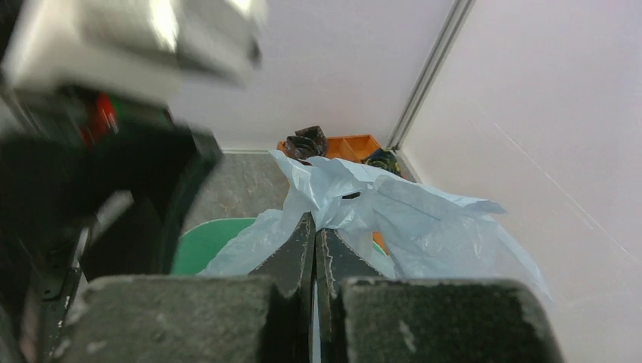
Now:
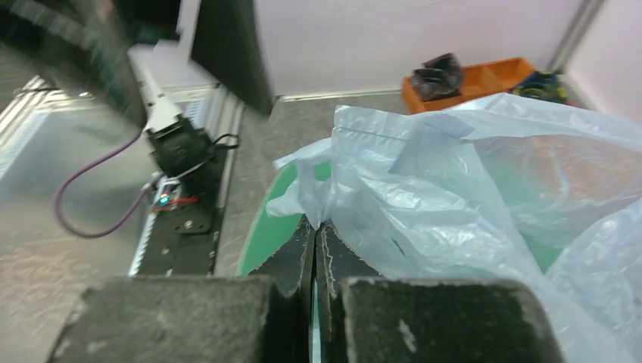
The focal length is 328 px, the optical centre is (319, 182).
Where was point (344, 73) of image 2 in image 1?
[224, 130]
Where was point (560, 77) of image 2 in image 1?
[396, 152]
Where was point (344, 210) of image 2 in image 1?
hidden
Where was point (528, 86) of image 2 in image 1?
[375, 159]
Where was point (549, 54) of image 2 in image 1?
[389, 133]
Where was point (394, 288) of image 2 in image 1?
on the gripper
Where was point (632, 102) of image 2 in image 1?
[439, 177]
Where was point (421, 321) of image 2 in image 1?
on the gripper
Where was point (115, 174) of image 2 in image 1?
out of view
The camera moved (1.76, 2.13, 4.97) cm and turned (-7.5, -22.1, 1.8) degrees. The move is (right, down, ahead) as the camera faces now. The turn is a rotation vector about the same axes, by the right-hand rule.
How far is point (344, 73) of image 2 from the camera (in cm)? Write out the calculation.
Same point in image 1: (224, 130)
Lens distortion: small
Corrected for the turn = (224, 130) rotated by (7.5, 22.1, -1.8) degrees = (350, 88)
Parallax in y = 88 − 73 = 15 px
Pixels from centre = 88 − 182 = -94 px
Depth = (focal length × move down − pixels from centre × move ahead) / parallax = (328 × 2.13 − (-94) × 4.97) / 15 = (698.64 − (-467.18)) / 15 = 1165.82 / 15 = 77.7 cm
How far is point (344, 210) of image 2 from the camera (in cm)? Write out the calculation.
Same point in image 1: hidden, so can't triangulate
Depth ≈ 13.6 cm
